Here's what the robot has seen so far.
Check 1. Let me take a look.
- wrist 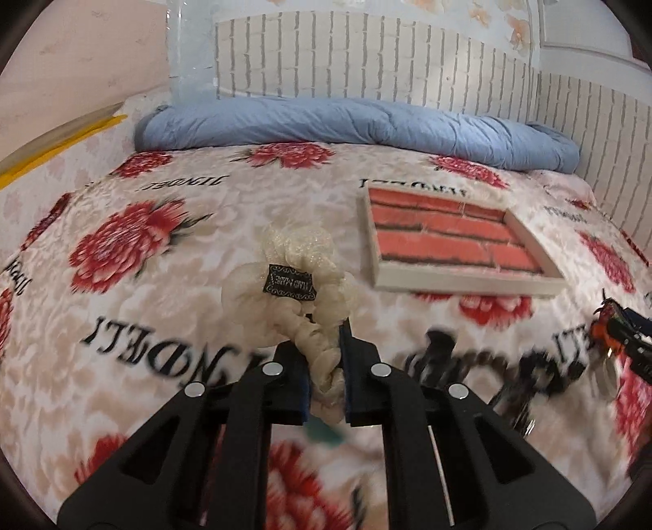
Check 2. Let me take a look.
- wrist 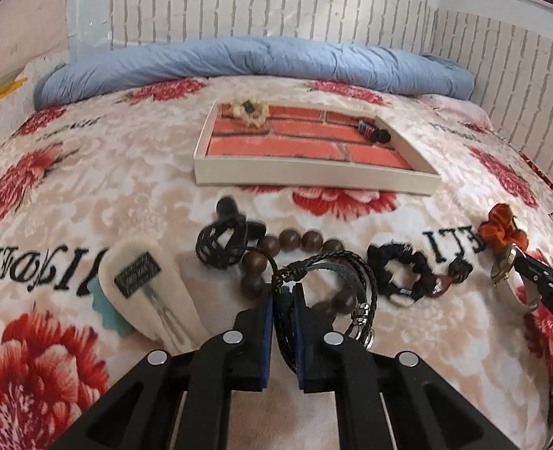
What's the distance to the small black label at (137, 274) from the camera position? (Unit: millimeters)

140 millimeters

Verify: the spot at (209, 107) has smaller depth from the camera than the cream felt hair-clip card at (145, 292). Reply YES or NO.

NO

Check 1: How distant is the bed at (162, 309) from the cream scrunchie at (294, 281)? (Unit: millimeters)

217 millimeters

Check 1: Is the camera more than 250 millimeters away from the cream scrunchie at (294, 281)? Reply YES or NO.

NO

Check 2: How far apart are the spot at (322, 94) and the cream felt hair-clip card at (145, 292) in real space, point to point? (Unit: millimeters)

655 millimeters

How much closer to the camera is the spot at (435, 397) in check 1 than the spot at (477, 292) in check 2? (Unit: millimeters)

113 millimeters

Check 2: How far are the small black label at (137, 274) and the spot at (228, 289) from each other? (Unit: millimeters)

69 millimeters

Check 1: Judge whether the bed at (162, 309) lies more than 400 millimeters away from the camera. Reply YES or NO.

NO

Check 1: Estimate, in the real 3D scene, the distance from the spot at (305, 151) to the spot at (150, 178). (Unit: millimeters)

472 millimeters

